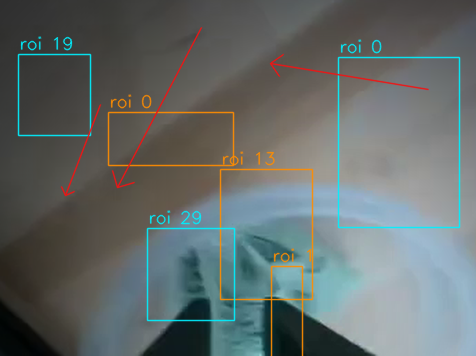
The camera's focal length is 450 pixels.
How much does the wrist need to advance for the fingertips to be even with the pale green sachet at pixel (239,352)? Around 2.1 cm.
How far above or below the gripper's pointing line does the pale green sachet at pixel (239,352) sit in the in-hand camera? Down by 2.6 cm.
